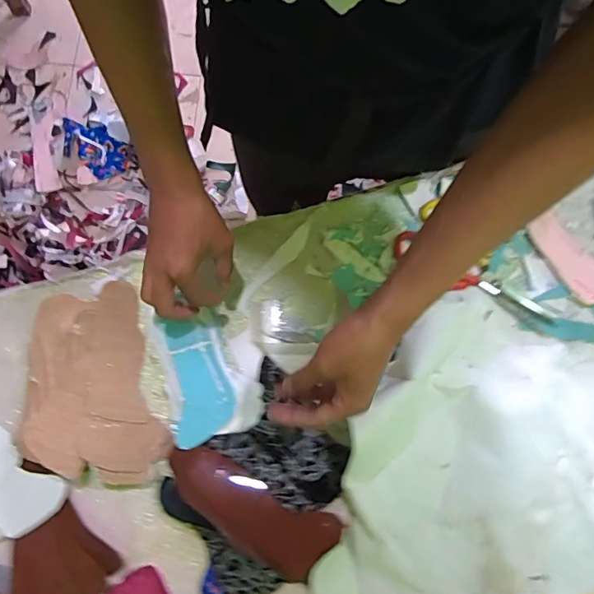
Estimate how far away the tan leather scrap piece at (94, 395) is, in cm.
52.8
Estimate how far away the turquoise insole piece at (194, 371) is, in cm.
53.3
